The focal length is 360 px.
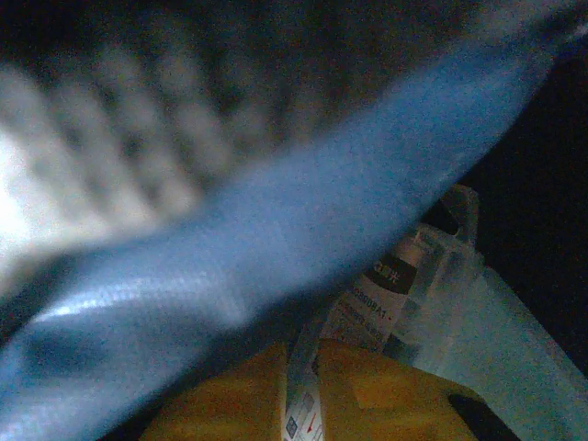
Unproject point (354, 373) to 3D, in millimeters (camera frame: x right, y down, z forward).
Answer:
(12, 29, 70)

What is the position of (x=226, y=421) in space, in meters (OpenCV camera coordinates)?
(-0.011, 0.031, 0.057)

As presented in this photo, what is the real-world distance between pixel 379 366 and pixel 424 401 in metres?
0.012

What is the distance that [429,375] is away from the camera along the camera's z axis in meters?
0.069

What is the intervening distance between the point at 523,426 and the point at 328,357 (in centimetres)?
4.4

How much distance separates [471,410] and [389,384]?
0.016 meters

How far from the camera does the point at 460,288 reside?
3.62 inches

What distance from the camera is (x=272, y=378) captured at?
2.74 inches

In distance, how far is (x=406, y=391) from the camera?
6.9cm

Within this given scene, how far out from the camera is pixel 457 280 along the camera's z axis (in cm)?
9.2

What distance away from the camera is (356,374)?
0.070 m

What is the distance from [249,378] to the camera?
2.74 inches

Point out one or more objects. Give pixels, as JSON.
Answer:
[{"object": "thin clear plastic packet", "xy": [428, 288]}]

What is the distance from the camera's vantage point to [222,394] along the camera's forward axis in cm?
6.6

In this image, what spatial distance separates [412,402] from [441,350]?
0.112 ft
